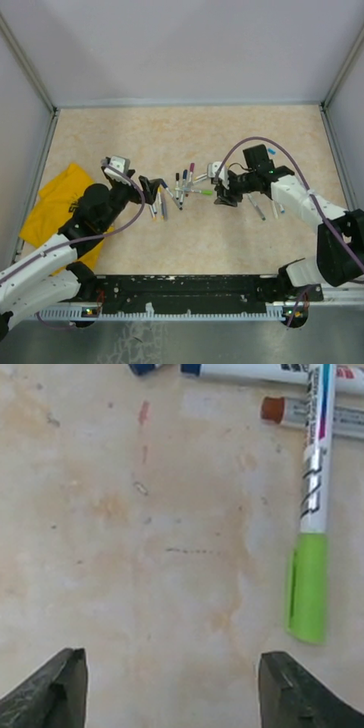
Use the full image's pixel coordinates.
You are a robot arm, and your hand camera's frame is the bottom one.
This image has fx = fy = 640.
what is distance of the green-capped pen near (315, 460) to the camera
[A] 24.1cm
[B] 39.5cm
A
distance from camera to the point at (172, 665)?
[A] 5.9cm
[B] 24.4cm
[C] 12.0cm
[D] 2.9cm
B
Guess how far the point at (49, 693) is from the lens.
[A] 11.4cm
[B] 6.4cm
A
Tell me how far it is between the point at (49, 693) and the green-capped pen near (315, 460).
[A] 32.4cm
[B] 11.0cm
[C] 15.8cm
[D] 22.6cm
C
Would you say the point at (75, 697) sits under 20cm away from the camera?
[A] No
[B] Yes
B
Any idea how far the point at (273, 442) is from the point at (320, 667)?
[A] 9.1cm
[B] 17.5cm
A
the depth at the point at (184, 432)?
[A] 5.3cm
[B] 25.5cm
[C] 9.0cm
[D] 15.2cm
B
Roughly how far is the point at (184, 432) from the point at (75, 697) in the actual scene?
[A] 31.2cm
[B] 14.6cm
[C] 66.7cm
B
